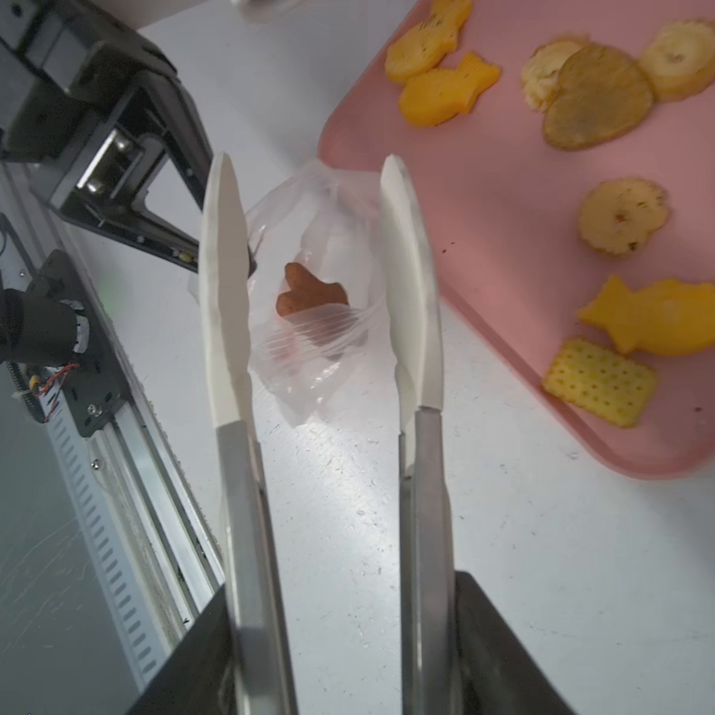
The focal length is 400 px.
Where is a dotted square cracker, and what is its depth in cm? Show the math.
Pixel: (595, 378)
Opposite edges: (586, 409), (614, 352)
Size in the image = sqrt((614 - 586)**2 + (409 - 352)**2) = 64 px
Physical size ~ 3.2 cm
Depth = focal length * physical size / size in the image = 400 * 3.2 / 64 = 20.0 cm
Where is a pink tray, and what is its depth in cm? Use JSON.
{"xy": [500, 187], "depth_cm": 25.4}
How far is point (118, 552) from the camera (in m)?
0.351
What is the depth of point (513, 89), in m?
0.257
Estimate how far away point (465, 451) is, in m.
0.244
